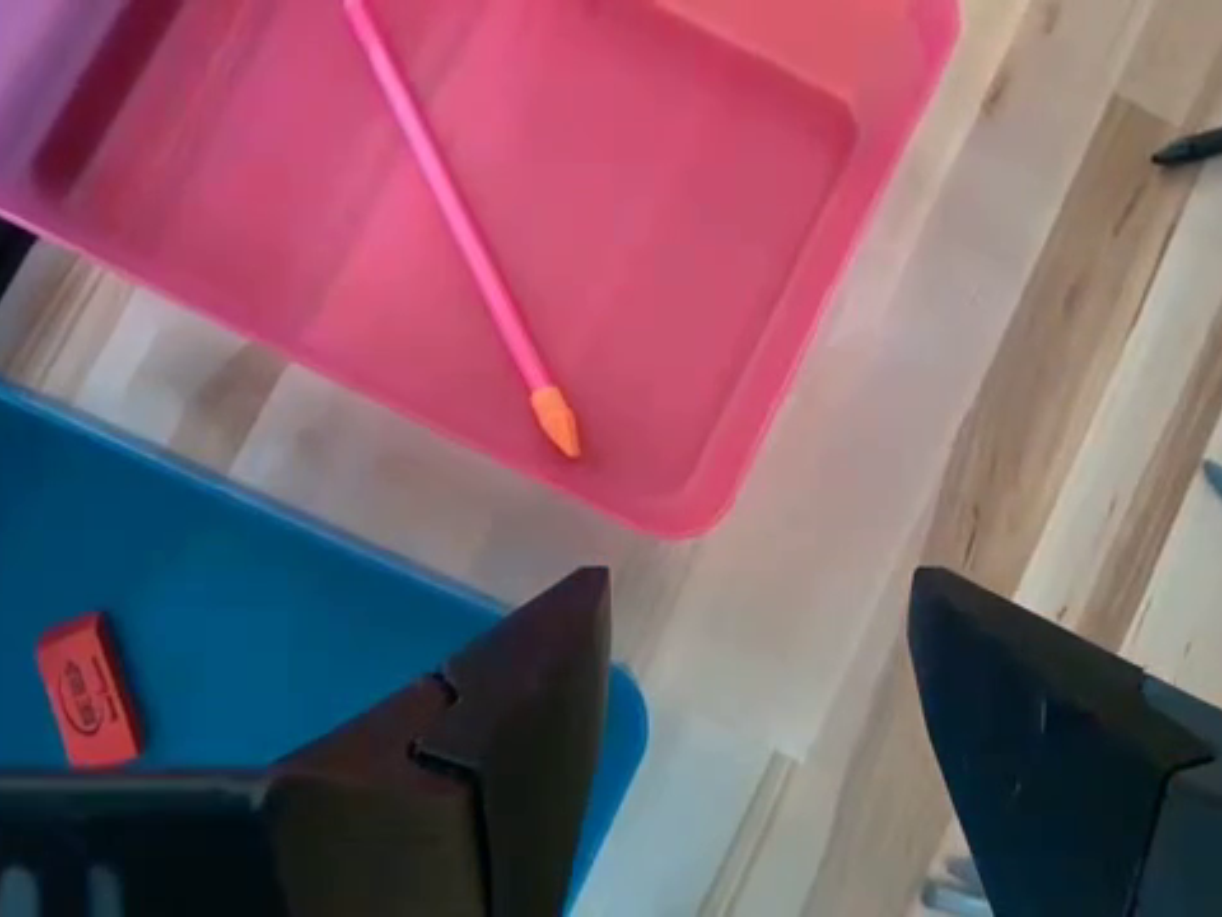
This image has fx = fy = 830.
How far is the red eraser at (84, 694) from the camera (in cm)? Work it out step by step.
True span ≈ 2.4 cm
Edge pixels: (52, 705), (125, 681)
Span in pixels = sqrt((125 - 52)^2 + (705 - 681)^2) = 77 px
Depth = focal length * true span / span in pixels = 830 * 2.4 / 77 = 25.9 cm
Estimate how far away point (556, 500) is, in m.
0.29
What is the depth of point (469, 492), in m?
0.28
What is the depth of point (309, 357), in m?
0.28
